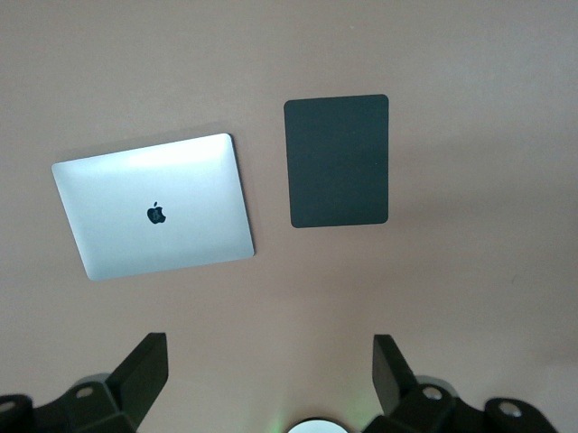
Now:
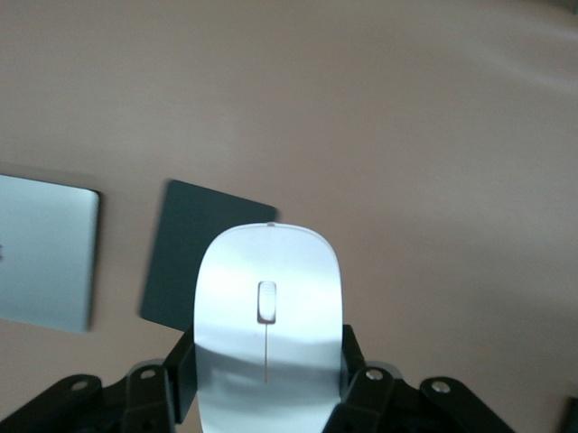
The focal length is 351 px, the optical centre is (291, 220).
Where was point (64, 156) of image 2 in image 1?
[189, 115]
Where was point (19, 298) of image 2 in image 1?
[192, 247]
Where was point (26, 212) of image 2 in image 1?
[175, 173]
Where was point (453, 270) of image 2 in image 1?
[543, 95]
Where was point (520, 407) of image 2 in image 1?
out of view
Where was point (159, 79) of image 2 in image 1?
[251, 17]
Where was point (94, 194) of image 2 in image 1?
[228, 136]
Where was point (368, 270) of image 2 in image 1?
[473, 120]
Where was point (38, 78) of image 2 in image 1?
[145, 54]
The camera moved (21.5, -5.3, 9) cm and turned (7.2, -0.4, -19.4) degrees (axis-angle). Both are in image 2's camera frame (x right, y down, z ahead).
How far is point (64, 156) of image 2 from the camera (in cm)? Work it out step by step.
Same point in image 1: (189, 115)
Lens distortion: small
Corrected for the turn = (189, 115) rotated by (-7.2, 0.4, 19.4) degrees = (227, 135)
Shift in x = 227 - 64 = 163 px
Pixels from centre = 227 - 291 = -64 px
Depth = (focal length · move right - pixels from centre · move ahead) / shift = (351 · 21.5 - (-64) · 9) / 163 = (7546.5 - (-576)) / 163 = 8122.5 / 163 = 49.8 cm
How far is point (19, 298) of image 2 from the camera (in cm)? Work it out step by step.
Same point in image 1: (192, 247)
Lens distortion: small
Corrected for the turn = (192, 247) rotated by (-7.2, 0.4, 19.4) degrees = (183, 256)
Shift in x = 183 - 19 = 164 px
Pixels from centre = 183 - 291 = -108 px
Depth = (focal length · move right - pixels from centre · move ahead) / shift = (351 · 21.5 - (-108) · 9) / 164 = (7546.5 - (-972)) / 164 = 8518.5 / 164 = 51.9 cm
